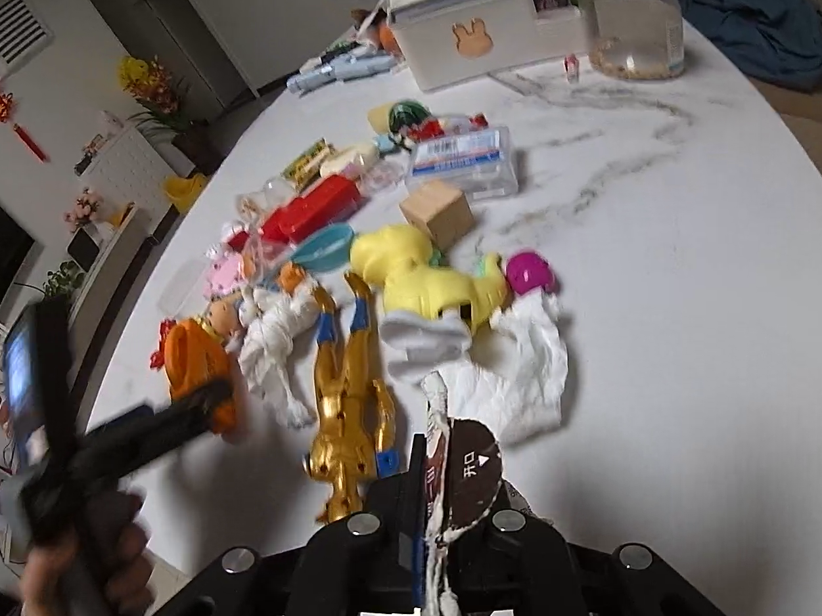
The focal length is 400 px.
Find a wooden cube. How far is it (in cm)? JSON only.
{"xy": [439, 209], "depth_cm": 26.0}
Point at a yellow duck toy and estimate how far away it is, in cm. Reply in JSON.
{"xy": [391, 257], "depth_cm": 24.4}
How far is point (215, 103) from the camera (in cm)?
330.1
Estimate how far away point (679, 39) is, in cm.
28.1
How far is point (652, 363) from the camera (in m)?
0.198
